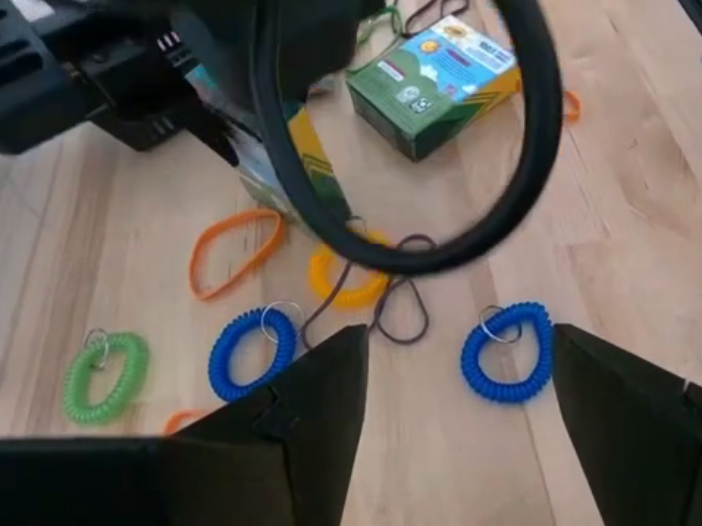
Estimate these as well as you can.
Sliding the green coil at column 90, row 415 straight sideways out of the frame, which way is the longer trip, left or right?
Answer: right
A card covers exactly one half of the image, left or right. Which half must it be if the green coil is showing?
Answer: right
